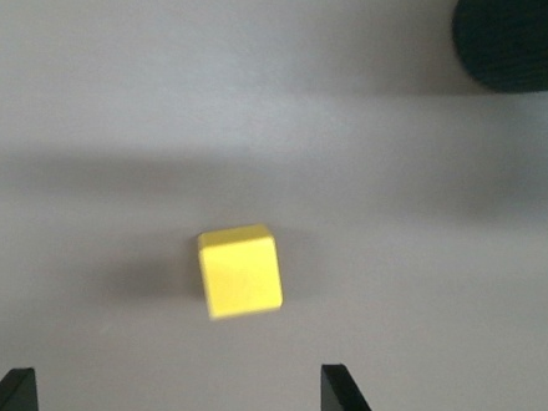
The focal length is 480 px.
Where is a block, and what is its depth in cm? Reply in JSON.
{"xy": [240, 270], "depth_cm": 32.4}
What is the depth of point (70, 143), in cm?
35.6
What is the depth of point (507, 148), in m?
0.366
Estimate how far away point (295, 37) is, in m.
0.350
